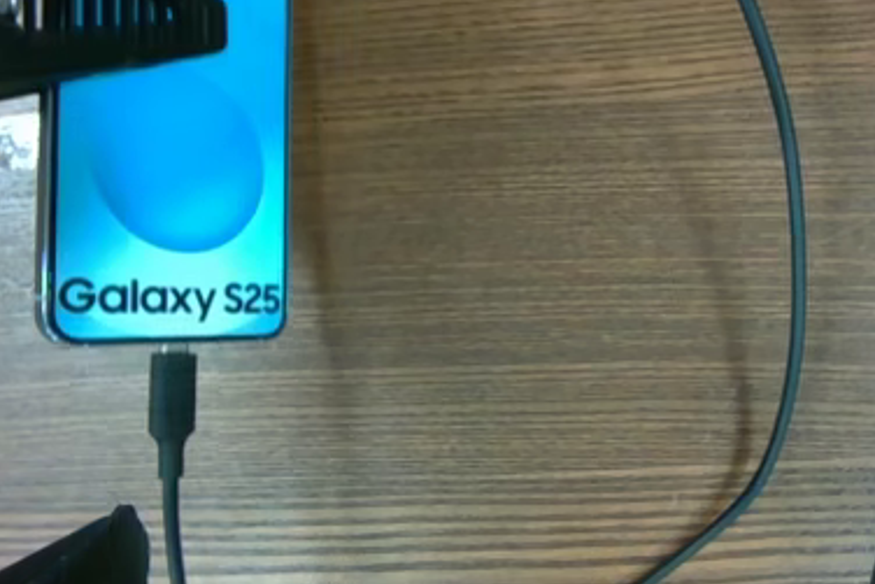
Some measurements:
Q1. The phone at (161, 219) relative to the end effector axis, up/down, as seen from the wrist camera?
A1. 2 millimeters up

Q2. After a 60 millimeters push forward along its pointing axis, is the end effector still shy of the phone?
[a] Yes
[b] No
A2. a

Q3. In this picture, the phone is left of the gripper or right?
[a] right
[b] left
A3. b

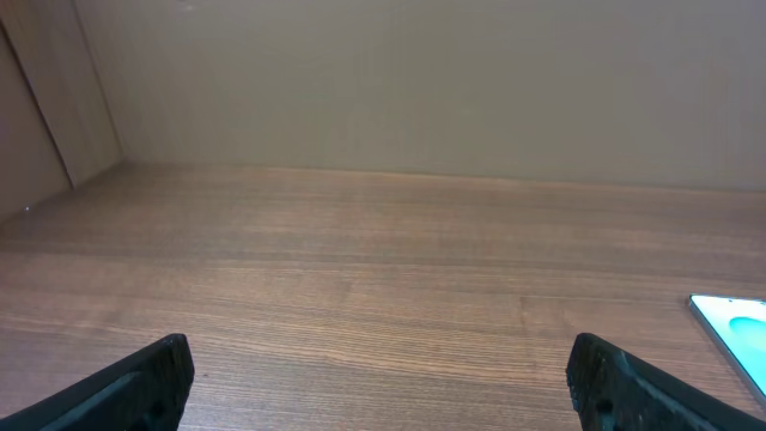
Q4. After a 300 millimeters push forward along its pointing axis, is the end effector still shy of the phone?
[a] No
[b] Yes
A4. a

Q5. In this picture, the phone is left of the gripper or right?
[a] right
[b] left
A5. a

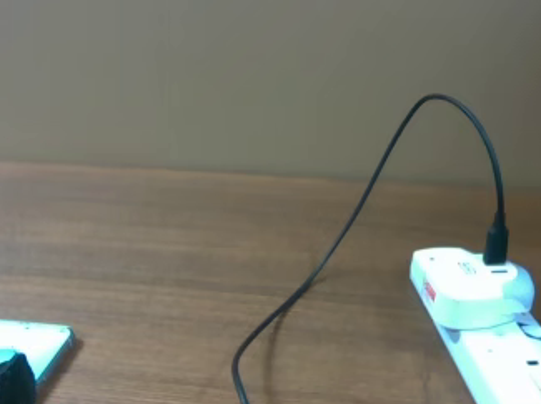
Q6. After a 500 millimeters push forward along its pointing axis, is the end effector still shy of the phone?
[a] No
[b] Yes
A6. a

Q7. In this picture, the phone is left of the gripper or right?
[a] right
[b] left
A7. b

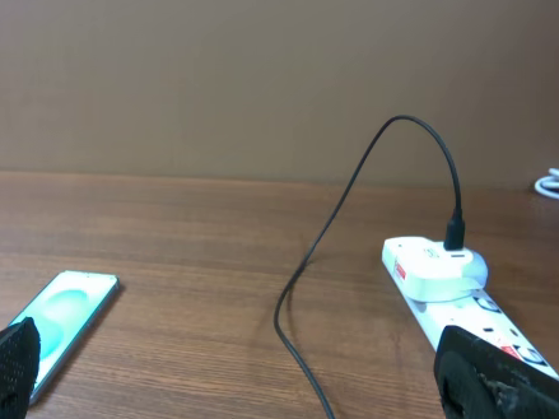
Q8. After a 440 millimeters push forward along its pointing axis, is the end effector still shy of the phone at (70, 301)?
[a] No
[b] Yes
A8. a

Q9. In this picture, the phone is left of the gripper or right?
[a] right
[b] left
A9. b

